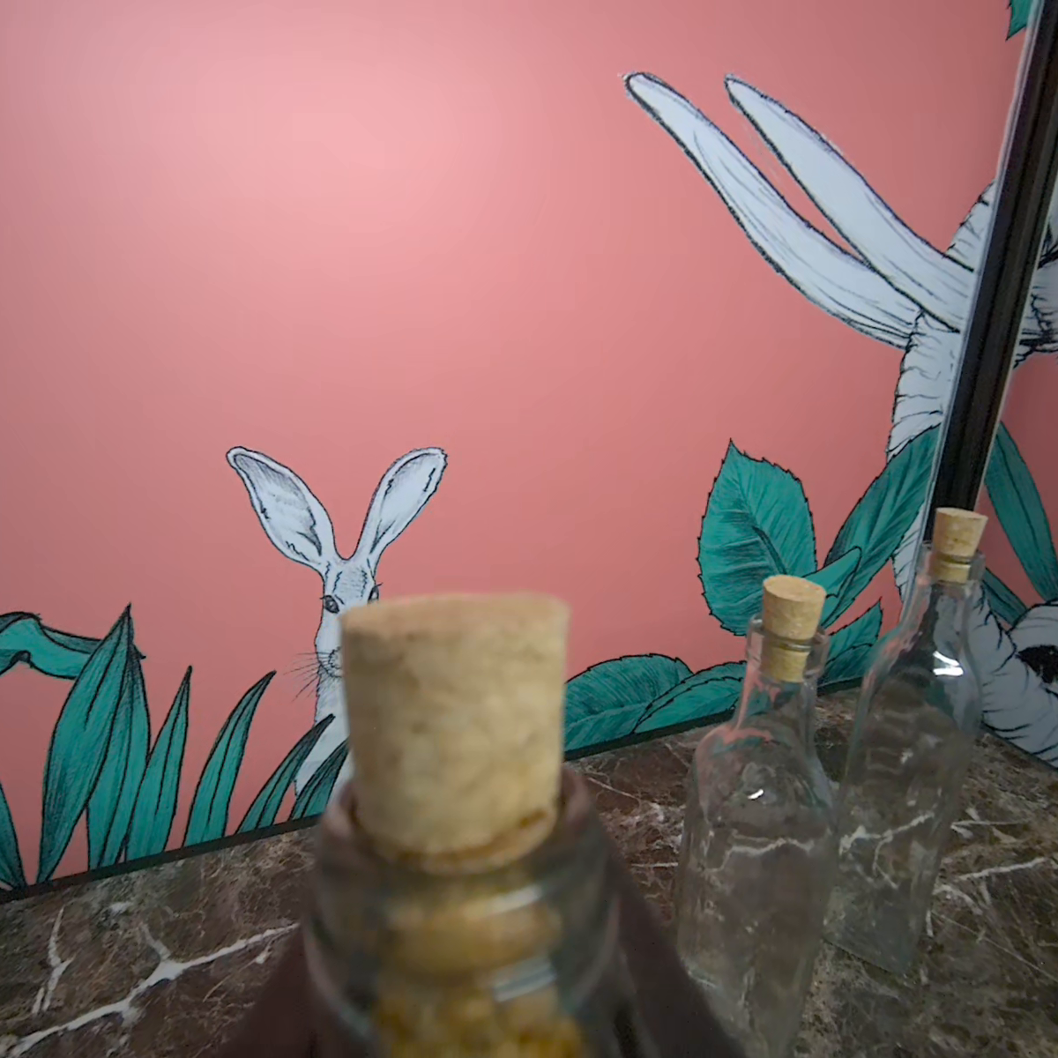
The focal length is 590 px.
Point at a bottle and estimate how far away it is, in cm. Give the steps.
Pixel: (922, 703)
Endpoints: (857, 955), (970, 511)
Span in pixels = √((970 - 857)² + (955 - 511)²) = 458 px
Actual span ≈ 27.4 cm
Depth = focal length · actual span / span in pixels = 590 · 27.4 / 458 = 35.3 cm
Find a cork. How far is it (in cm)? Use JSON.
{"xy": [793, 600], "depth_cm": 23.0}
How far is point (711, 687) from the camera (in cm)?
65.0
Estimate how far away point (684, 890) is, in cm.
27.0
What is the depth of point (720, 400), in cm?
56.4
